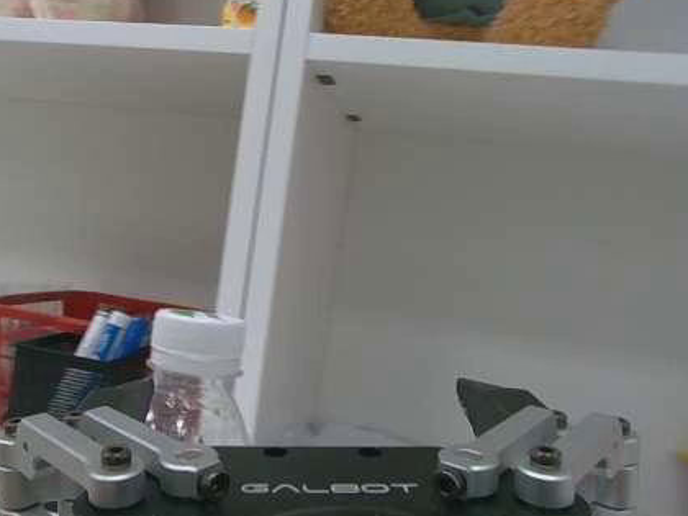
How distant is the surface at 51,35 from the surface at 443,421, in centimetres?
approximately 49.2 centimetres
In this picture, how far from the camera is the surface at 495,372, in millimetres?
approximately 637 millimetres
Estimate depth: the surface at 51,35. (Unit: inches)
approximately 17.7 inches
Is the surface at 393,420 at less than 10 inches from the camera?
nope
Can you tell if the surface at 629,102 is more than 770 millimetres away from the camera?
nope
